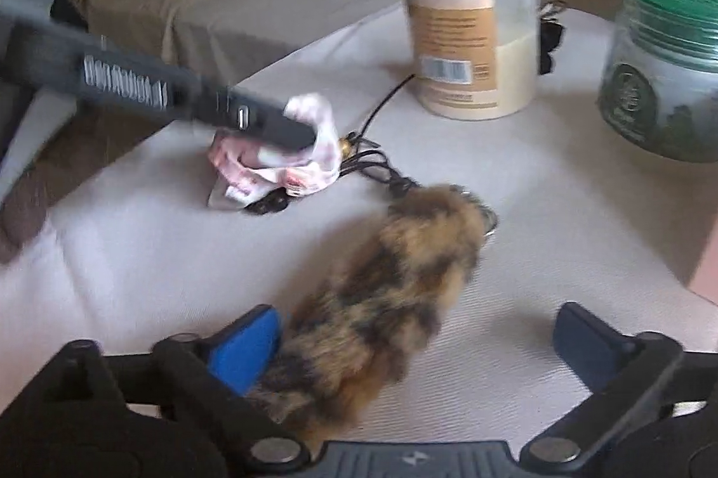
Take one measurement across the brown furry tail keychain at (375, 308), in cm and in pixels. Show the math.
Actual size ≈ 3.7 cm
Edge pixels: (334, 270), (421, 351)
Apparent size = √((421 − 334)² + (351 − 270)²) = 119 px
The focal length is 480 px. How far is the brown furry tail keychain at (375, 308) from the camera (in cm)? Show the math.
Depth = focal length × actual size / apparent size = 480 × 3.7 / 119 = 14.9 cm
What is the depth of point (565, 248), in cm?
18.3
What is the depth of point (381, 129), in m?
0.266
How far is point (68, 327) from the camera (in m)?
0.178
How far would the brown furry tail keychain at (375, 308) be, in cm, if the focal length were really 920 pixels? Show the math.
Depth = focal length × actual size / apparent size = 920 × 3.7 / 119 = 28.6 cm
